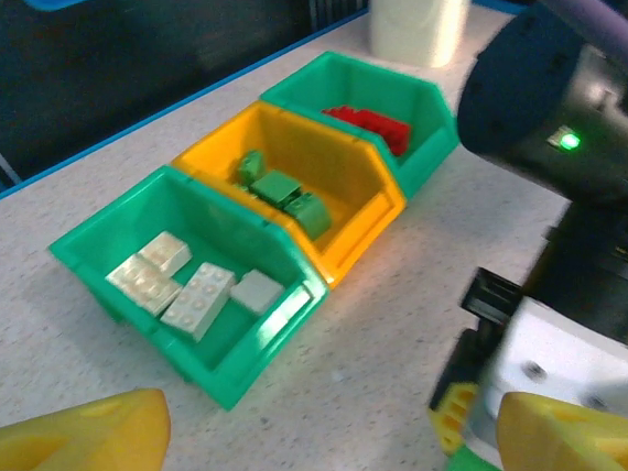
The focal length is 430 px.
- In terms of the image's left and right, which way does the yellow bin at (336, 165) go to reach the green plastic bin at (223, 233)?
- left
- if the fingers only open to 80 mm, is the green plastic bin at (223, 233) too wide for them? (Y/N)
- Y
- where is the green plastic bin at (223, 233) relative to the green lego at (309, 209) in camera left/right, up/down, forward/back terms? Use mm.
- 75 mm to the left, 24 mm down, 22 mm back
